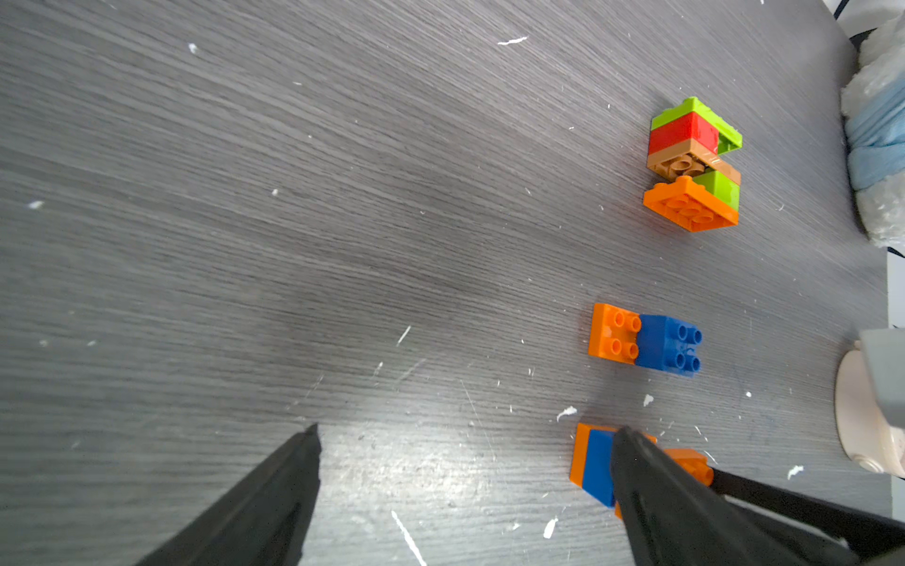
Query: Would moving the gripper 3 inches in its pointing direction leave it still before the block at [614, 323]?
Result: yes
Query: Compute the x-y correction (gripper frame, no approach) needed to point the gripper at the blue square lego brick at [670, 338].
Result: right by 5.1 inches and down by 1.3 inches
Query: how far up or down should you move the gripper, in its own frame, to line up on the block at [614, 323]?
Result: down by 1.0 inches
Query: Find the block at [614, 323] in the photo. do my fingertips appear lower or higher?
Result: lower
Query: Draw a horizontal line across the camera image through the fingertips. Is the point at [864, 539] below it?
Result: yes
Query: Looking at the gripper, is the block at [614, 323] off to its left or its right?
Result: right
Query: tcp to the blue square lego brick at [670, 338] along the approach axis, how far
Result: 3.7 inches
